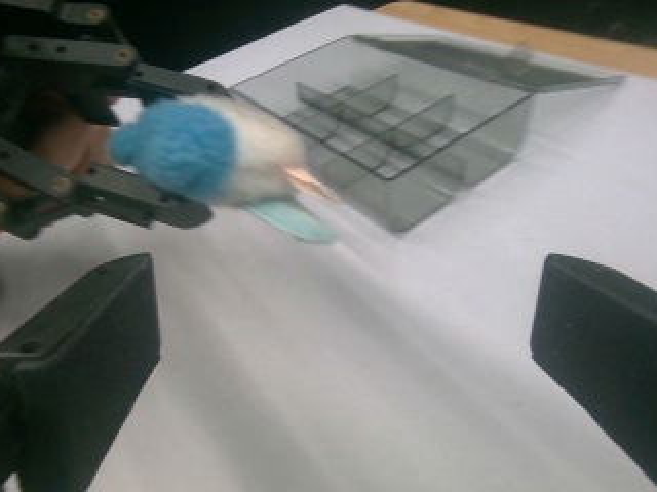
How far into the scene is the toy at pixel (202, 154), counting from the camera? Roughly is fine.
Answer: 125 millimeters
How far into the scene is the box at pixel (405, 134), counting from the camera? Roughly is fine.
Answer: 302 millimeters
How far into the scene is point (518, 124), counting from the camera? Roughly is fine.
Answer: 288 millimeters
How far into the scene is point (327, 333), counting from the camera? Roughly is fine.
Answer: 225 millimeters
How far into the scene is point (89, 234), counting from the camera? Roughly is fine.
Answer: 302 millimeters
